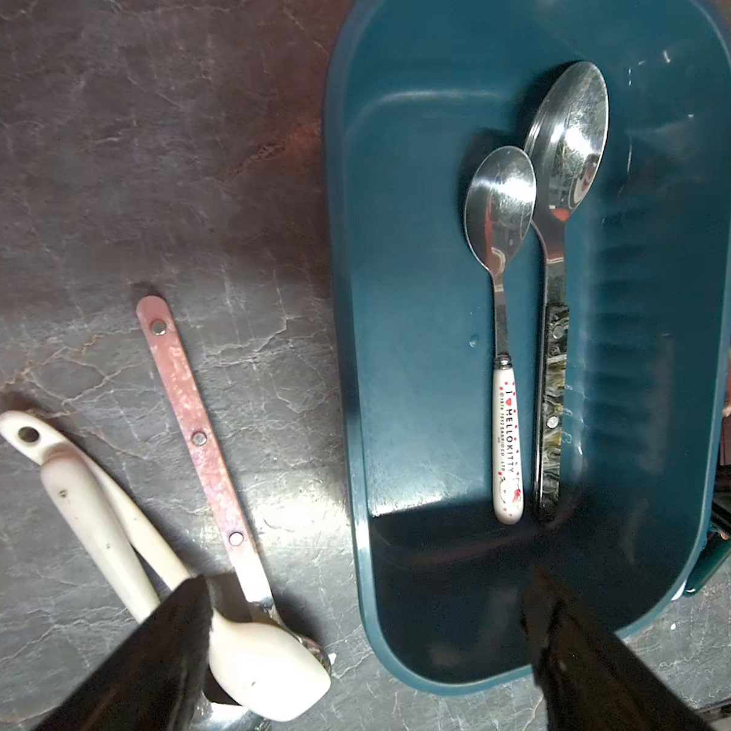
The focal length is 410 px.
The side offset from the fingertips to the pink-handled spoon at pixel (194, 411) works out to 2.9 inches to the left.
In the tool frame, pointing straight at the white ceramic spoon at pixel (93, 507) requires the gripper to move down.
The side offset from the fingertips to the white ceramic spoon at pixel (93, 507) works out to 4.3 inches to the left.
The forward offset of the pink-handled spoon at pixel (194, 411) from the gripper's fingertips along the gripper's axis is 3.2 inches.
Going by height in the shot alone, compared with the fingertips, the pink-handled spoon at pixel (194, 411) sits higher.
